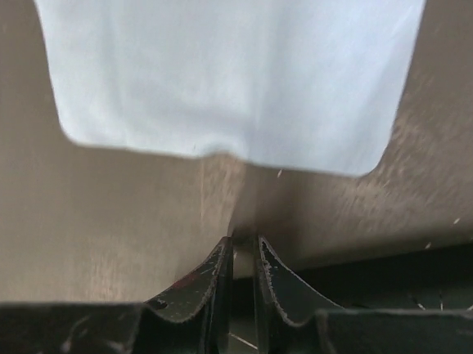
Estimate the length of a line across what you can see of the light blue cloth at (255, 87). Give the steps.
Physical size ≈ 14.0 cm
Endpoints: (53, 87), (403, 87)
Apparent size = 403 − 53 = 350 px
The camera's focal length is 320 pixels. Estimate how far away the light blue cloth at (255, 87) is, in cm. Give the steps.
Distance from the camera = focal length × physical size ÷ apparent size = 320 × 14.0 ÷ 350 = 12.8 cm
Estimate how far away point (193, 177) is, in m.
0.14
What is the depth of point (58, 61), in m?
0.13
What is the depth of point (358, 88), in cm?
11.8
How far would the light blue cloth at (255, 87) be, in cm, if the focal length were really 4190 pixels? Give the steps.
Distance from the camera = focal length × physical size ÷ apparent size = 4190 × 14.0 ÷ 350 = 167.6 cm
